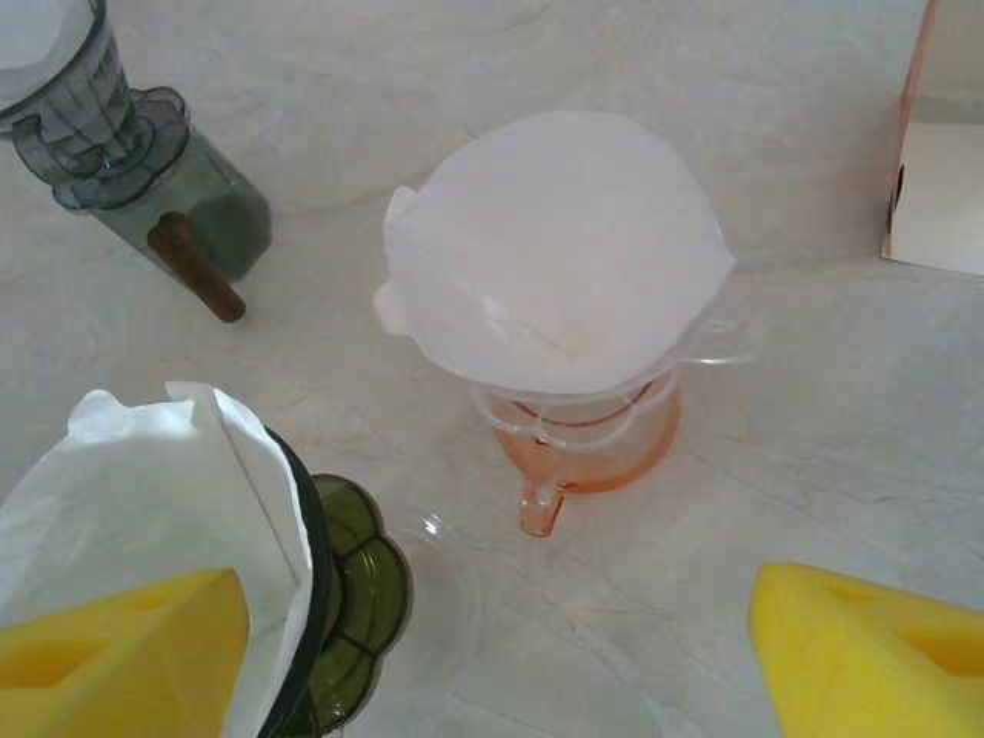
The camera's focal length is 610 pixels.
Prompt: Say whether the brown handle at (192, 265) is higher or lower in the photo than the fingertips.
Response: higher

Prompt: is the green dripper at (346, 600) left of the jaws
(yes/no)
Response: yes

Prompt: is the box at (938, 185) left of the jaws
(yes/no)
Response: no

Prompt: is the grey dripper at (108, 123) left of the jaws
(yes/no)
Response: yes

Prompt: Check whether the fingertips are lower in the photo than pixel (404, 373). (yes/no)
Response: yes

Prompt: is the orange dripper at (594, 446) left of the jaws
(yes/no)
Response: no

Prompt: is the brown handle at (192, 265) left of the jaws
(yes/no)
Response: yes

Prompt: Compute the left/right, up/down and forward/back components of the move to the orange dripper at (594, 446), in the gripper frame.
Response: 4.3 cm right; 6.7 cm down; 14.4 cm forward

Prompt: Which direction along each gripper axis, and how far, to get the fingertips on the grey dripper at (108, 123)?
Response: 20.0 cm left; 5.0 cm up; 27.0 cm forward

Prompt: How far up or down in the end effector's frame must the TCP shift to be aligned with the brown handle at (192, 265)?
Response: 2.9 cm down

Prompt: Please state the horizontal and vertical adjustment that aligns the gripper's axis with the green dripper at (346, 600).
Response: 5.3 cm left; 10.1 cm down

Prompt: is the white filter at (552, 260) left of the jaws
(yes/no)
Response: no

